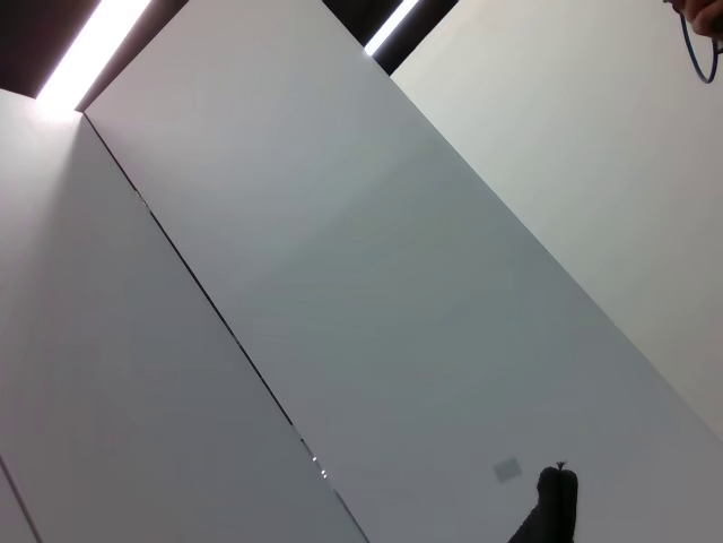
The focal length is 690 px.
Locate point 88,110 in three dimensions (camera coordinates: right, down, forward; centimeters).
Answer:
(-41.2, -25.5, 107.8)

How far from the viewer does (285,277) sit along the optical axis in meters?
0.92

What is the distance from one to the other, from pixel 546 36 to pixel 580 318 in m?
1.19

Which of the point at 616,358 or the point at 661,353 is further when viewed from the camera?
the point at 661,353

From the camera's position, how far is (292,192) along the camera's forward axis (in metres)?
0.94

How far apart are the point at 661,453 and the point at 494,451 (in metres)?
0.17

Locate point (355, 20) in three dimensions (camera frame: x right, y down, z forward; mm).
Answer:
(5, -941, 2566)

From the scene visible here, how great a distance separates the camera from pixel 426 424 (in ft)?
2.72

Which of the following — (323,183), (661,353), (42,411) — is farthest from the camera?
(661,353)

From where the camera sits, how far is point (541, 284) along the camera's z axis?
805mm

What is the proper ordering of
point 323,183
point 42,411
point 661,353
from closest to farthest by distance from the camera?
point 42,411 → point 323,183 → point 661,353

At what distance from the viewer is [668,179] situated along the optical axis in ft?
5.36

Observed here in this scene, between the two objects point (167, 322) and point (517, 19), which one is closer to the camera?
point (167, 322)

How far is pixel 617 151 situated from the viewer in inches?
66.19

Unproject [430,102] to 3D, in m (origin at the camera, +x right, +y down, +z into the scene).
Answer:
(0.207, -0.464, 1.857)

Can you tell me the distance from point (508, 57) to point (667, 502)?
4.374 ft

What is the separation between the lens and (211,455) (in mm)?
766

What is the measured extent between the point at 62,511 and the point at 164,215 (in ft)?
1.60

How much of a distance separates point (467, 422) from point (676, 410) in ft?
0.73

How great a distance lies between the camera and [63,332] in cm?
75.0

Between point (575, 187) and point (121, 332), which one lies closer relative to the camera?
point (121, 332)

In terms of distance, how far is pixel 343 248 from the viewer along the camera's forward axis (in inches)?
35.35

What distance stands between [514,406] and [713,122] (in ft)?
3.81
